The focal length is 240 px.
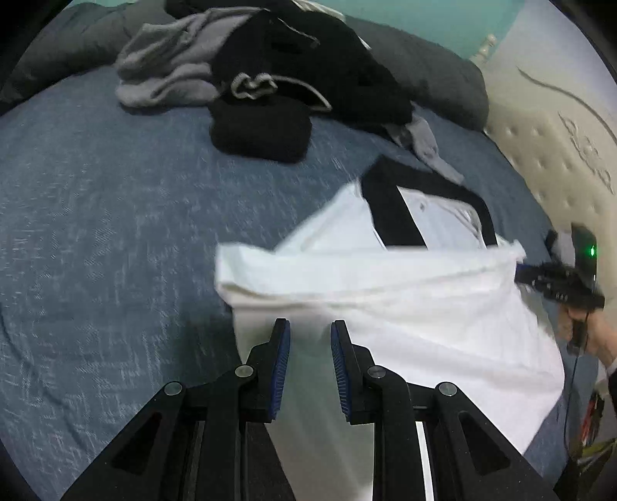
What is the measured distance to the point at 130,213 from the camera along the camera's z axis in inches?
5.13

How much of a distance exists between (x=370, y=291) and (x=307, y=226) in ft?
0.202

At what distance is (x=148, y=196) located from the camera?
141 mm

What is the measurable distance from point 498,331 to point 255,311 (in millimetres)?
245

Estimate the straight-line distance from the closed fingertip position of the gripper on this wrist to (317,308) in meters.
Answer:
0.011

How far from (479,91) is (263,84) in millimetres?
916

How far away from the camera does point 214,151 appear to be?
0.183 metres

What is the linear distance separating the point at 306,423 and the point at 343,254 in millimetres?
105

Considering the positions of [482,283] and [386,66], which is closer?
[482,283]

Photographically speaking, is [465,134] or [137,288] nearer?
[137,288]

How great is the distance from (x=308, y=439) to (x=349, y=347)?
63 mm

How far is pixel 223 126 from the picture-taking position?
0.604 feet

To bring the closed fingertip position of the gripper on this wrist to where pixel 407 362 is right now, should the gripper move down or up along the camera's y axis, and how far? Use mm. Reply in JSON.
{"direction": "down", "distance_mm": 33}

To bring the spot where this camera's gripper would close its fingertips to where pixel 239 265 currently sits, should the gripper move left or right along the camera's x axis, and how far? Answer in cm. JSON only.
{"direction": "left", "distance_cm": 3.8}

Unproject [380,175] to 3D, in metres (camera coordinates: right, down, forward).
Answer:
(0.071, -0.087, 0.219)

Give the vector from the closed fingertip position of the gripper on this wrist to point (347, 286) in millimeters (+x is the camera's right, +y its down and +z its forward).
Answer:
(23, -21, 12)

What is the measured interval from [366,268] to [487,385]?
167mm

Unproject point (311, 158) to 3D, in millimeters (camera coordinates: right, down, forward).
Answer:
(2, -109, 232)

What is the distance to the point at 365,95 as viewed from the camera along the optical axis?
279 mm

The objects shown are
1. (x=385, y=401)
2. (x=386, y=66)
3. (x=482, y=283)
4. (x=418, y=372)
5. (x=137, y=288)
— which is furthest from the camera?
(x=386, y=66)

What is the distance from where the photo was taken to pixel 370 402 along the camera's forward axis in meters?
0.065

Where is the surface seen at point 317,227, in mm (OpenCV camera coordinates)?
(6, -25, 166)

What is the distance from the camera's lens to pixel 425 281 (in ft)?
0.548

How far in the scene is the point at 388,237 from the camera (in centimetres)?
18.7

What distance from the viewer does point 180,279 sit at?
125mm

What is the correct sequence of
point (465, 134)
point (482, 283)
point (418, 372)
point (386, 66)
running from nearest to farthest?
point (418, 372)
point (482, 283)
point (386, 66)
point (465, 134)

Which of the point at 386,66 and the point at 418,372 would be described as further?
the point at 386,66
